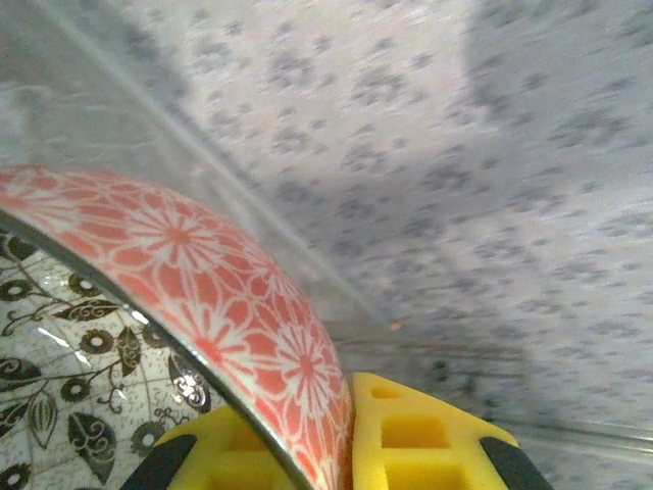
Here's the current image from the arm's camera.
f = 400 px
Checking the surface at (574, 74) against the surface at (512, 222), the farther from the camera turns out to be the surface at (512, 222).
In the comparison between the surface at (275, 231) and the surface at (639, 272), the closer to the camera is the surface at (639, 272).
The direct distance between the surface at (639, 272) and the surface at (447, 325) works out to 28cm.
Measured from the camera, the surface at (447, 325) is 63cm away.
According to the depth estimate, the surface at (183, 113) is 48cm from the camera.
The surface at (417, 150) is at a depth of 39cm.
